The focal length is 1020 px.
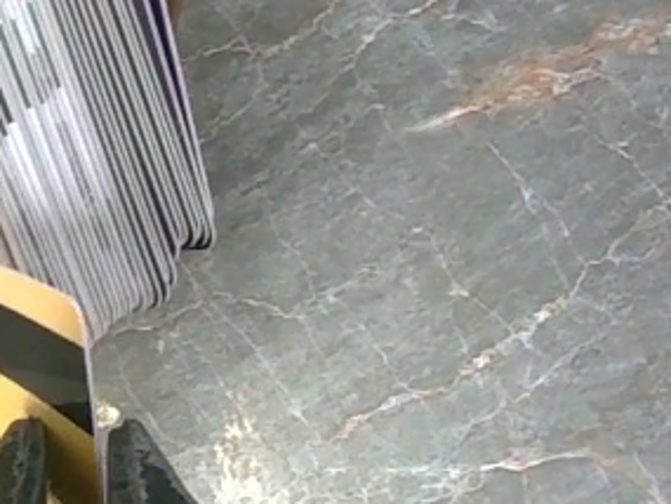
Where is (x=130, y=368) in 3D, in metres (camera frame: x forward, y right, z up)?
(0.225, -0.046, -0.026)

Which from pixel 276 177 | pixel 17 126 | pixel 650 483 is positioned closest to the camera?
pixel 17 126

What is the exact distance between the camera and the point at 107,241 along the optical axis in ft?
0.546

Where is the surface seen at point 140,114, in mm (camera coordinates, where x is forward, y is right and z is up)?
(166, -32, 23)

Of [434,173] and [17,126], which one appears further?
[434,173]

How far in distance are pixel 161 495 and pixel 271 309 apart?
0.122 m

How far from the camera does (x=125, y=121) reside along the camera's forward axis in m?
0.165

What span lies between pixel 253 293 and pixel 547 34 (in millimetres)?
81

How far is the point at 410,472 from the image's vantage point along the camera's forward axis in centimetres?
24.0

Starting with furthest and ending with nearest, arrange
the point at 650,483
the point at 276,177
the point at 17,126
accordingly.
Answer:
1. the point at 650,483
2. the point at 276,177
3. the point at 17,126

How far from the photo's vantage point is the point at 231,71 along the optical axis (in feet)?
0.721

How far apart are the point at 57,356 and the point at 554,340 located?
13.4cm

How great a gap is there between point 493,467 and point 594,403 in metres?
0.026

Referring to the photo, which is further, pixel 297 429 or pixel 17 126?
pixel 297 429

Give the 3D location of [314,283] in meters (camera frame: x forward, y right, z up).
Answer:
(0.230, -0.005, -0.007)

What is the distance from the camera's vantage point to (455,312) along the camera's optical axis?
9.29 inches

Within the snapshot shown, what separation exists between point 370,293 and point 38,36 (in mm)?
104

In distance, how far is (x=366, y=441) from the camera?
0.779 ft

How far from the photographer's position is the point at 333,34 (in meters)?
0.222

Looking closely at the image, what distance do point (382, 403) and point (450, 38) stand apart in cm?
8.0

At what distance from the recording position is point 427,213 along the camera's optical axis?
0.232 m

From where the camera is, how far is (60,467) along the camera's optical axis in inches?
5.46
